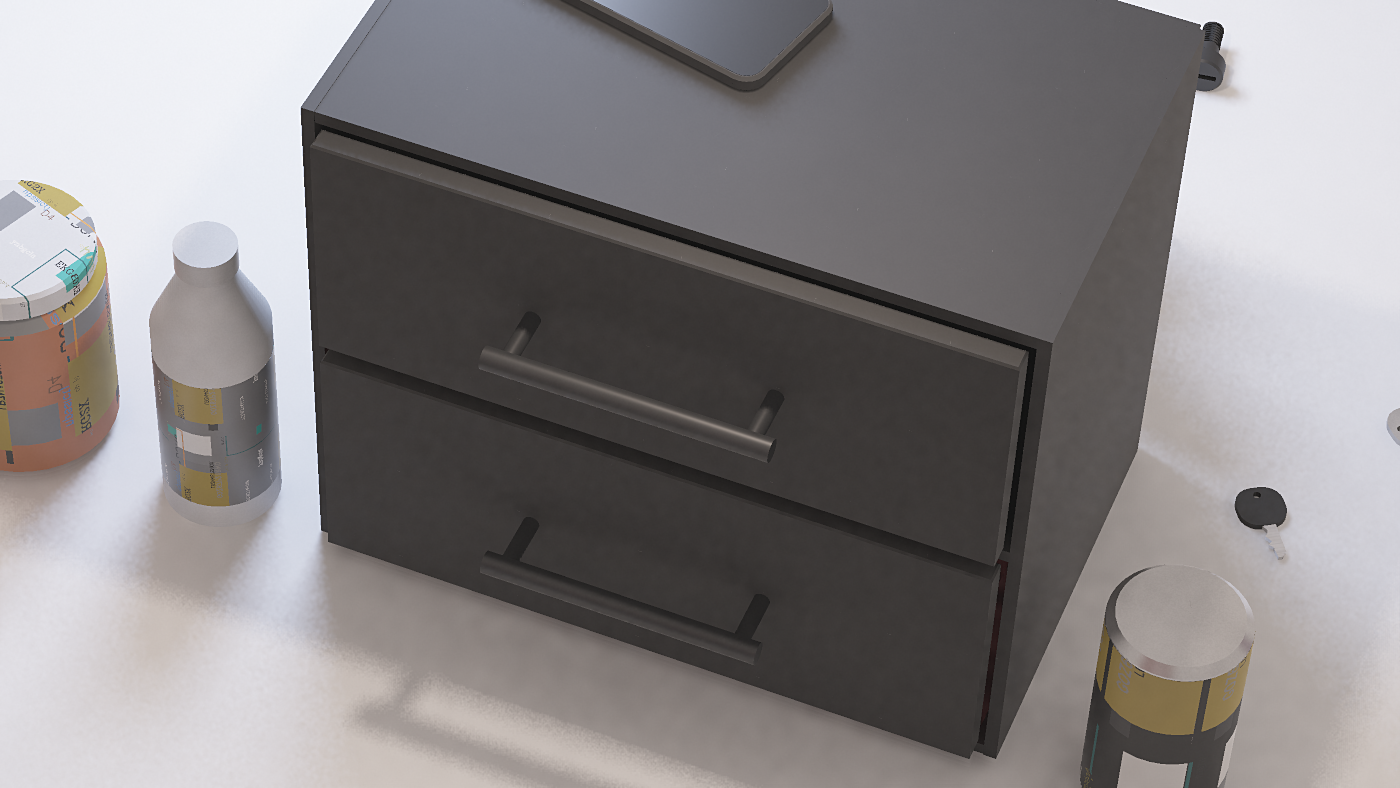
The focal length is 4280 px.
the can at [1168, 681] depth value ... 1.86 m
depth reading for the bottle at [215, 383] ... 1.98 m
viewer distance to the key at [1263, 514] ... 2.07 m
